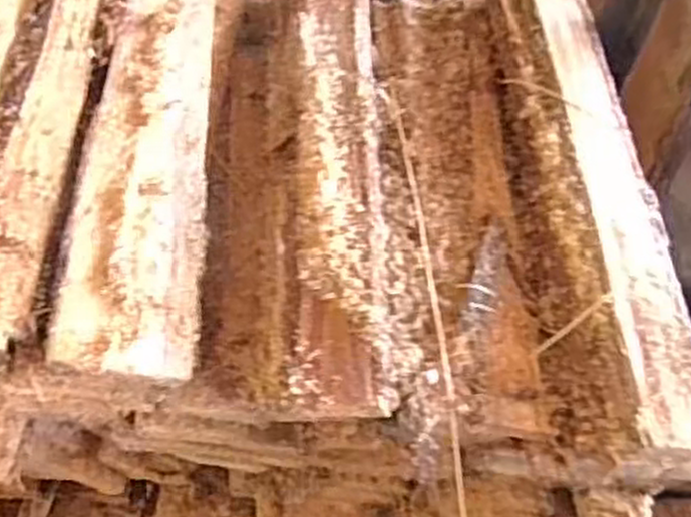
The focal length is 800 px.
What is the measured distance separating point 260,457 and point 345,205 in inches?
7.87

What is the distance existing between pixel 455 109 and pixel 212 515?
1.385 feet

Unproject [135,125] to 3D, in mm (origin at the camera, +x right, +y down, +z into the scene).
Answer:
(-171, -108, 643)

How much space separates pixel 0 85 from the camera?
0.624 meters

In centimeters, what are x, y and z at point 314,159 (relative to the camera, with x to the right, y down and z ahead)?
(-2.5, -7.8, 63.2)

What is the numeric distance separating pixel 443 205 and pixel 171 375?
0.263 m

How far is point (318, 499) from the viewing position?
24.62 inches

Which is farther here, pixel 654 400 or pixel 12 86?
pixel 12 86

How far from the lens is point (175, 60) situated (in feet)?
2.316

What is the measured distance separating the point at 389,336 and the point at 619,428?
15.6 centimetres

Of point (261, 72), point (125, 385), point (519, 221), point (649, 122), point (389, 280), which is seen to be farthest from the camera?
point (649, 122)

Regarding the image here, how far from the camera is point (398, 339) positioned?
1.825 feet

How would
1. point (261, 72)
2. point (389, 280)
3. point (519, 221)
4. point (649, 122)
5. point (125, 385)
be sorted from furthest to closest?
point (649, 122) → point (261, 72) → point (519, 221) → point (389, 280) → point (125, 385)

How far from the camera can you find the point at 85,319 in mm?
522

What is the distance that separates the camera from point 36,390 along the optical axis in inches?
20.57

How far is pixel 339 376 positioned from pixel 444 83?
1.173 feet

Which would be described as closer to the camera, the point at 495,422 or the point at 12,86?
the point at 495,422

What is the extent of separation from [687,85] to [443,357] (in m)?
0.812

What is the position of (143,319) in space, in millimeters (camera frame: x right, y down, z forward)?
(-138, 42, 537)

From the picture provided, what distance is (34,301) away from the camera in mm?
531

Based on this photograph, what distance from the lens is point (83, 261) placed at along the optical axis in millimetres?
551

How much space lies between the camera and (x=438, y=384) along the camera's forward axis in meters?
0.542
